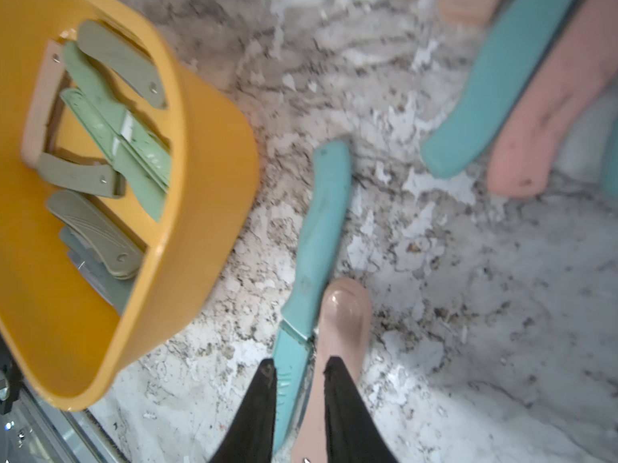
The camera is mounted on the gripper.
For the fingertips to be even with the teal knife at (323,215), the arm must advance 5 centimetres.
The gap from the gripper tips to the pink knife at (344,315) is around 3 centimetres.
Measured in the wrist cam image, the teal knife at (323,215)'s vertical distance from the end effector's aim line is 4 centimetres up.
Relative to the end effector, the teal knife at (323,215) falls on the right.
